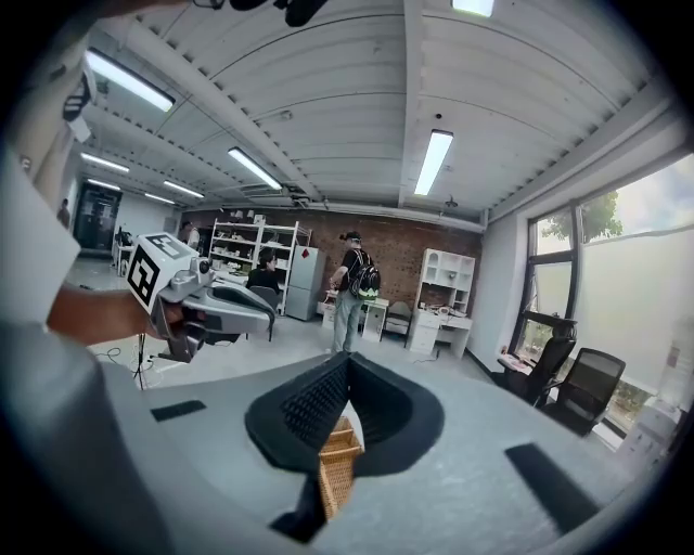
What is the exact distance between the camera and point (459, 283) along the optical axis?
285.8 cm

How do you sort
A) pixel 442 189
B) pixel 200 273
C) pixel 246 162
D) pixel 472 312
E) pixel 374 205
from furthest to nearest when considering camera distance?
pixel 374 205
pixel 472 312
pixel 442 189
pixel 246 162
pixel 200 273

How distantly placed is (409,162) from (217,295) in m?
2.38

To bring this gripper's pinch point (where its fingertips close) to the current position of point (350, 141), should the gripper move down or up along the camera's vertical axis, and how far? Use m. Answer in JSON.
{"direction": "up", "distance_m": 1.803}

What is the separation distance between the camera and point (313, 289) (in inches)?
134.19

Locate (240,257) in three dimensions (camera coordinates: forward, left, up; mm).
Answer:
(3822, 2809, 442)

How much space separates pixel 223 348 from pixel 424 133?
137.65 inches

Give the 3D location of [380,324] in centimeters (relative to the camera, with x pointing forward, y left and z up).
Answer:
(310.8, -63.0, -98.8)

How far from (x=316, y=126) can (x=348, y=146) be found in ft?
1.74

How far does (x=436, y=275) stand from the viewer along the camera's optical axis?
292.4 centimetres

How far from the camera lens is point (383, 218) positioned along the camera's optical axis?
3.47 meters

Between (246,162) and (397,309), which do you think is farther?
(397,309)

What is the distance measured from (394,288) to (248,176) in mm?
4133

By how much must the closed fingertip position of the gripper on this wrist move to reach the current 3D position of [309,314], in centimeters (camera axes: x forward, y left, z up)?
(331.3, 81.8, -82.0)

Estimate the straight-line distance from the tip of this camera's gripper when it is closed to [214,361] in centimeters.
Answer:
214.9

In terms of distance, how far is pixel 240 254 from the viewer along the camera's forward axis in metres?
3.93

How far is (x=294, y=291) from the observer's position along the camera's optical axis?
10.924 feet

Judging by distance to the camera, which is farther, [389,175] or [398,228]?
[398,228]

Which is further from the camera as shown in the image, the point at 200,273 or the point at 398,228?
the point at 398,228

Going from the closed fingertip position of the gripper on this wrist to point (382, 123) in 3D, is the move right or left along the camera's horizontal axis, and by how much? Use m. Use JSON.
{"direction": "right", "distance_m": 0.385}

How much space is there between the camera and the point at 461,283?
2849mm

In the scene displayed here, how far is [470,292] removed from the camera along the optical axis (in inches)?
117.92

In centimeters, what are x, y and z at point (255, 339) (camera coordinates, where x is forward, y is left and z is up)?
(211.2, 134.7, -95.4)

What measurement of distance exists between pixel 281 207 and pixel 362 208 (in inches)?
89.12

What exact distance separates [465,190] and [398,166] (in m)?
1.22

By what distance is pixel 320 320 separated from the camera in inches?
140.46

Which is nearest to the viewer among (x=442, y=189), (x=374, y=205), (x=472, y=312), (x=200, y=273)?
(x=200, y=273)
